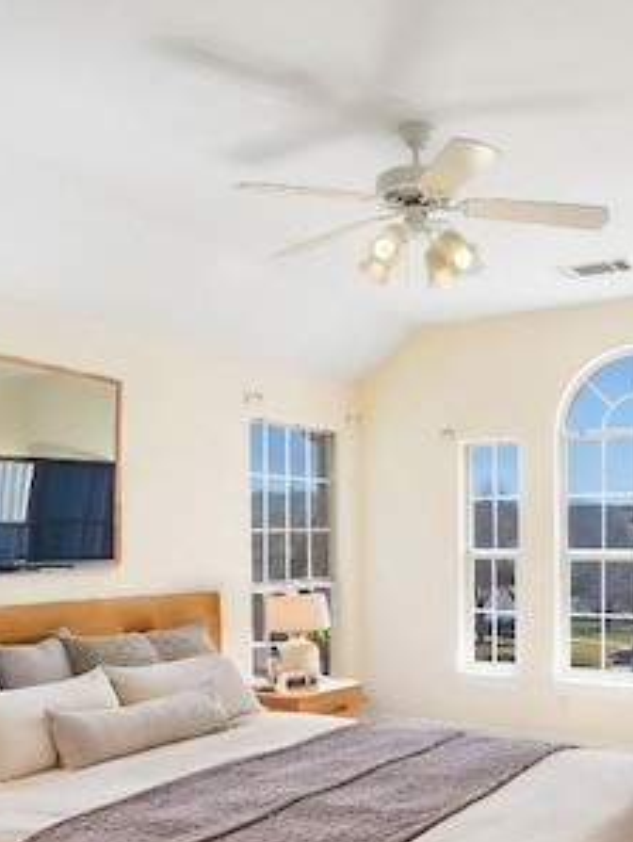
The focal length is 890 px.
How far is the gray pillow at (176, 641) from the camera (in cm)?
444.9
